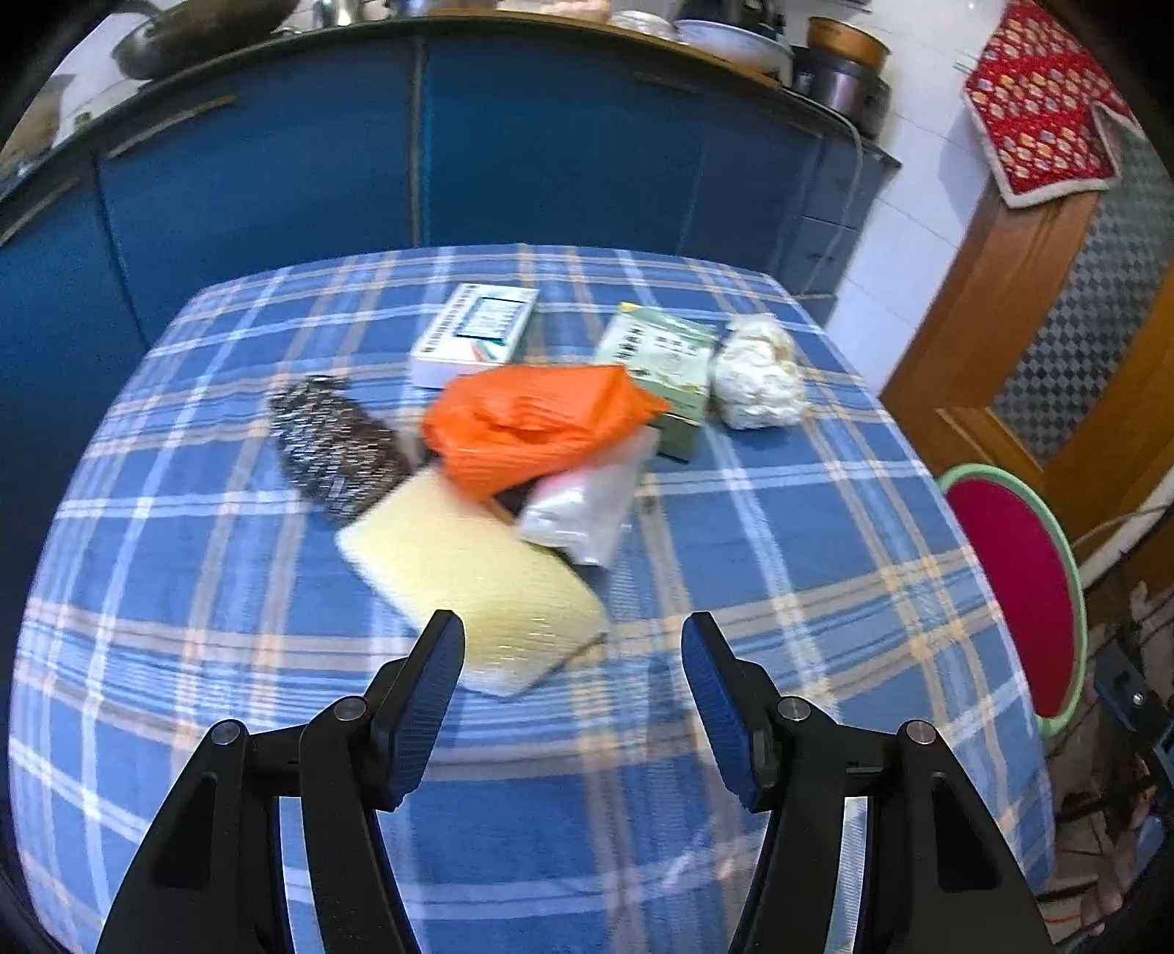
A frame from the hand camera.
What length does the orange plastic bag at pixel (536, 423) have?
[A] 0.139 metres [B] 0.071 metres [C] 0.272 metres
B
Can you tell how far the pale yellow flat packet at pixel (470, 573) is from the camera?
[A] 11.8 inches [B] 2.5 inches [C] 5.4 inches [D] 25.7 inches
C
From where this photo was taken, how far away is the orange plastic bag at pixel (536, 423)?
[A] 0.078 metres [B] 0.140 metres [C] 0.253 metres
B
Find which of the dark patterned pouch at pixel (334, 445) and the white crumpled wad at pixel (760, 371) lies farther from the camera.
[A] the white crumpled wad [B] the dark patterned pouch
A
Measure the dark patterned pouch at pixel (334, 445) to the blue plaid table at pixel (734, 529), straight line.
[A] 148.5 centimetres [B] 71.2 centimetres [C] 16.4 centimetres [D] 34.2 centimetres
C
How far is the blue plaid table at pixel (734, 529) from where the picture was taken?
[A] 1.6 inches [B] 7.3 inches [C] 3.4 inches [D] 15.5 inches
B
